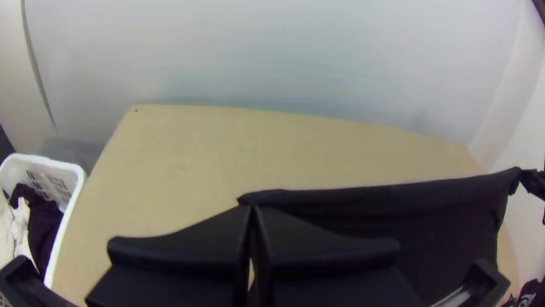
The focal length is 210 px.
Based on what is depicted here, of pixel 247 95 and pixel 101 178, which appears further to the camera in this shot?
pixel 247 95

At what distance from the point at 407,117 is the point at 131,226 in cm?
78.9

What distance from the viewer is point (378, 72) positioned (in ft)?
1.593

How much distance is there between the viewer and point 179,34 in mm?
360

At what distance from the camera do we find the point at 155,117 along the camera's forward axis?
416mm

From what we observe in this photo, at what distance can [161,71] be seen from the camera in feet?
1.351

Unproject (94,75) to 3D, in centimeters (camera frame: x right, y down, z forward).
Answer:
(-44.5, -20.1, 36.8)

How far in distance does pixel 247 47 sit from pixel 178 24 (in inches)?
6.20

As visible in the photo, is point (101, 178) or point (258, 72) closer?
point (101, 178)

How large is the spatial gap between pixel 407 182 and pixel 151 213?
0.506m

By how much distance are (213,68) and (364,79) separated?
1.251ft

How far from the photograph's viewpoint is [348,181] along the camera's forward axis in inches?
15.06

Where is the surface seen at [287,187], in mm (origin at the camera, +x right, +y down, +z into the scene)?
(25, 57, 348)

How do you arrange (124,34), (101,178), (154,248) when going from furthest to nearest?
(124,34) > (101,178) > (154,248)

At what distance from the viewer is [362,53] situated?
1.465ft

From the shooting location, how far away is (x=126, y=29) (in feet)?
1.045

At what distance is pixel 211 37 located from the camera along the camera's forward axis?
0.380 m

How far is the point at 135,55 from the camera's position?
368mm

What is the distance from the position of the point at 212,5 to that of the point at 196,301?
449 millimetres

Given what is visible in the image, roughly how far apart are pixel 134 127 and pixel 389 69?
2.123 ft

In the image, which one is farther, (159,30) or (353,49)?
(353,49)

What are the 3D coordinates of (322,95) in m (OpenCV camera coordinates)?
(0.131, -0.147, 0.522)

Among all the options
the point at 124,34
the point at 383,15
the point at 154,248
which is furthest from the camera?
the point at 383,15
